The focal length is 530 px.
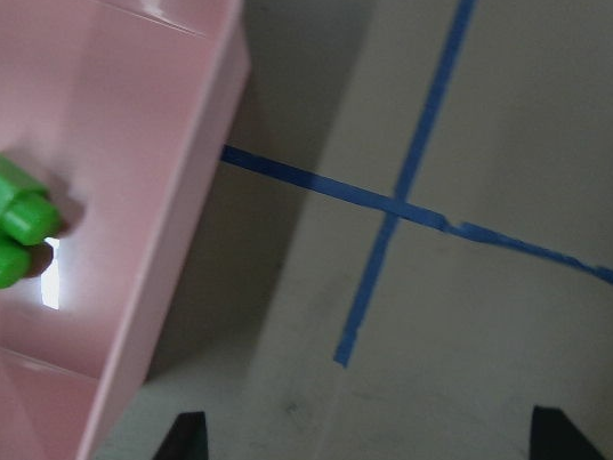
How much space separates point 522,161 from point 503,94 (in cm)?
4.2

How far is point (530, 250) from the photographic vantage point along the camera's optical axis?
1.059 feet

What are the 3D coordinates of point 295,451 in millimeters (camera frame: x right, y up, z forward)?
(-7, -141, 337)

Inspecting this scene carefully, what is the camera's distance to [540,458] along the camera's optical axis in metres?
0.137

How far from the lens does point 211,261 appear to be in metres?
0.326

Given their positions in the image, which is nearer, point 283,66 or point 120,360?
point 120,360

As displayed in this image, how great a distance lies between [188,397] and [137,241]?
0.102m

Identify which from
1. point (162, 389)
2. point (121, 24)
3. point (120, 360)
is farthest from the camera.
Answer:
point (162, 389)

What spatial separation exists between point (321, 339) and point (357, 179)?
10.1cm

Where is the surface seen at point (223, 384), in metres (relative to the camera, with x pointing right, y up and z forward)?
(-0.052, -0.096, 0.333)

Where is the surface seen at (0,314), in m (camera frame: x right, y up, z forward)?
(-0.186, -0.051, 0.330)

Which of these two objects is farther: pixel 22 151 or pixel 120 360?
pixel 22 151

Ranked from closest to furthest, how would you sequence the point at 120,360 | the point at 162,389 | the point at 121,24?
the point at 120,360 → the point at 121,24 → the point at 162,389

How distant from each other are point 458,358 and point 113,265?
220mm

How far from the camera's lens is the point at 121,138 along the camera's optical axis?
1.040 feet

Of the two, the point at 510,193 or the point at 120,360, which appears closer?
the point at 120,360

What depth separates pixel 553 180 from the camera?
31.8cm

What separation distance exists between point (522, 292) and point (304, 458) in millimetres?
172

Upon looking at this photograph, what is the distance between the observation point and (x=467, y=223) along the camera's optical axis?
322 millimetres

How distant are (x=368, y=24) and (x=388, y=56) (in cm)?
2.2

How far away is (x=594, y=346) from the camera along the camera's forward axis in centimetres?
32.8

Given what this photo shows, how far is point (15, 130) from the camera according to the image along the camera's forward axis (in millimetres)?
318

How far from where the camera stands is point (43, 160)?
319mm
